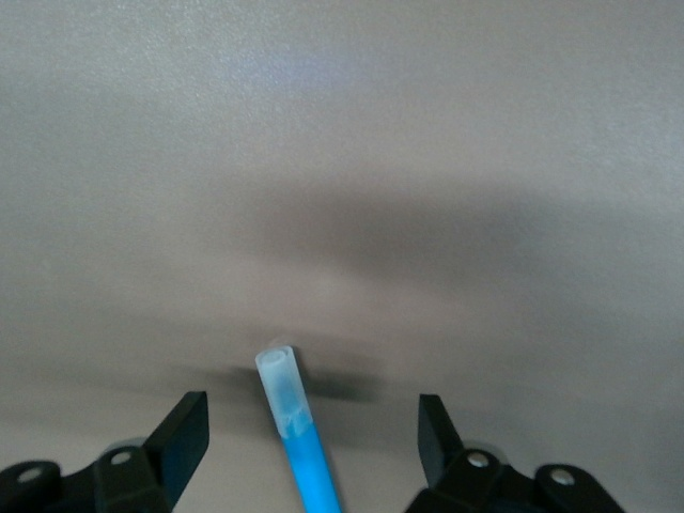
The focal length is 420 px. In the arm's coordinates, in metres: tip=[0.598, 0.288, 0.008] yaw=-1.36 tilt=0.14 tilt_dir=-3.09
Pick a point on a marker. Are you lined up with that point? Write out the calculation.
Marker: at (294, 425)
Where the gripper would land: (319, 394)
Offset right in the image ≈ -0.010 m
Offset up in the image ≈ -0.009 m
Image right, in the arm's axes = (cos(yaw), sin(yaw)) = (cos(-1.36), sin(-1.36)) = (0.209, -0.978)
Image up, in the arm's axes = (-sin(yaw), cos(yaw)) = (0.978, 0.209)
Move = offset right × image right + offset up × image up = -0.010 × (0.209, -0.978) + (-0.009) × (0.978, 0.209) = (-0.011, 0.008) m
New position = tip + move = (0.598, 0.288) + (-0.011, 0.008) = (0.587, 0.296) m
Length of the move = √((-0.011)² + 0.008²) = 0.014 m
Lined up (within 0.02 m)? 0.014 < 0.02, so yes
